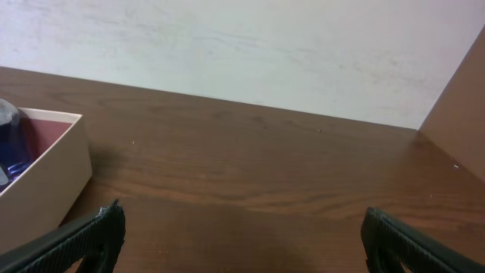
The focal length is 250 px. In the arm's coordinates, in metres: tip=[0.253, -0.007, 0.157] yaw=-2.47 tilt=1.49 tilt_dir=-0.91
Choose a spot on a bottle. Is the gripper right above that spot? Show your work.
Bottle: pixel (16, 158)
Going straight down, the gripper lands: below the image
Offset right in the image ≈ -0.237 m
Offset up in the image ≈ 0.157 m
Image right, in the arm's axes = (cos(yaw), sin(yaw)) = (cos(-2.47), sin(-2.47)) = (-0.783, -0.622)
Image up, in the arm's axes = (-sin(yaw), cos(yaw)) = (0.622, -0.783)
Move = offset right * image right + offset up * image up = -0.237 * (-0.783, -0.622) + 0.157 * (0.622, -0.783) = (0.283, 0.024) m
New position = tip + move = (0.253, -0.007) + (0.283, 0.024) = (0.536, 0.017) m
Length of the move = sqrt(0.283^2 + 0.024^2) = 0.284 m
Lined up (within 0.02 m)? 0.284 >= 0.02, so no
